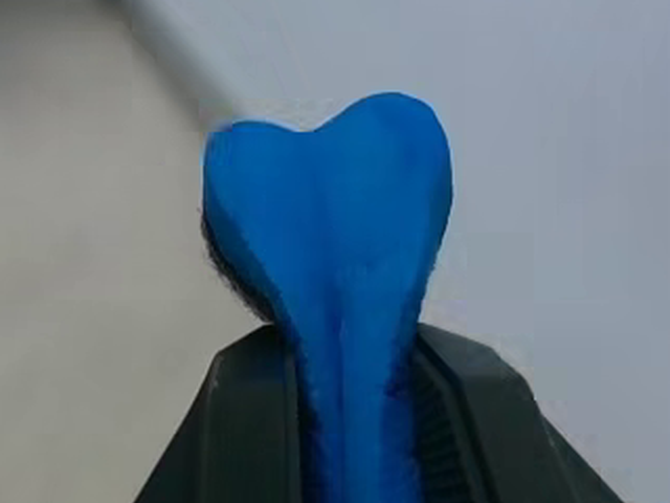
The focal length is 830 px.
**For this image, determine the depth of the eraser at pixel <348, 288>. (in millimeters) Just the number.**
88

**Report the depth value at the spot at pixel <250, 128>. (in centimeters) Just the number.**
10

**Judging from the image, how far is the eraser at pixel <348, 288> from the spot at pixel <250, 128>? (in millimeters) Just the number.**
28

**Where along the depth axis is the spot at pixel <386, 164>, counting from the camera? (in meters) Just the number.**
0.10

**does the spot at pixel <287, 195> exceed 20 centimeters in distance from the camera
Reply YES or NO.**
NO.

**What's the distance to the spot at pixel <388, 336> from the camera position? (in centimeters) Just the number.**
8

